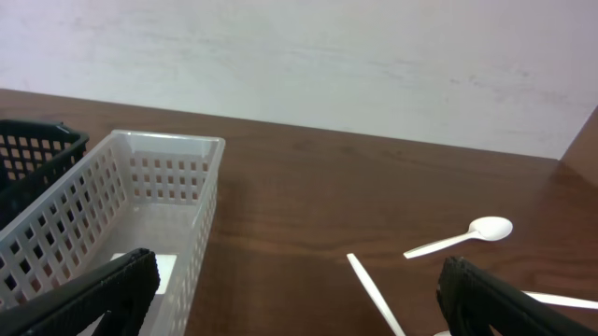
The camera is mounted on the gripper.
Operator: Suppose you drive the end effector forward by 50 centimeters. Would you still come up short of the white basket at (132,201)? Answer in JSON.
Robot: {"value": false}
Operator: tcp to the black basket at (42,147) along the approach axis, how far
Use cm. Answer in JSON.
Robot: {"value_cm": 23.9}
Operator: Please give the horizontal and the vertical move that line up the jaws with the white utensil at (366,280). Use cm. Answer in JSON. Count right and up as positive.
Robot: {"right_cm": 7.1, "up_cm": -16.4}
